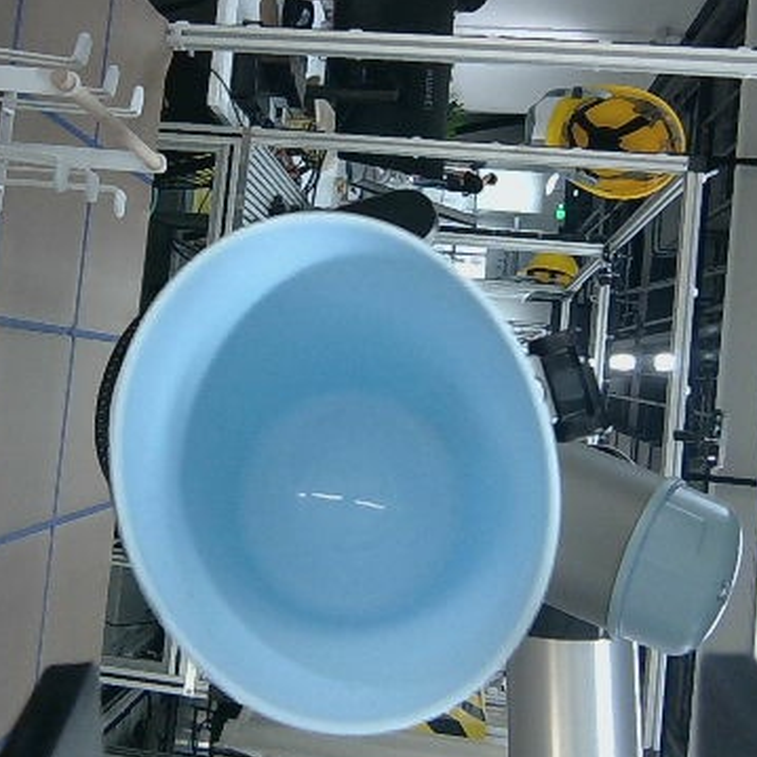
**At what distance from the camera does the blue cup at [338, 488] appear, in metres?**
It's 0.205 m away.

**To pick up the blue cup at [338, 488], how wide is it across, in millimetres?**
About 73 mm.

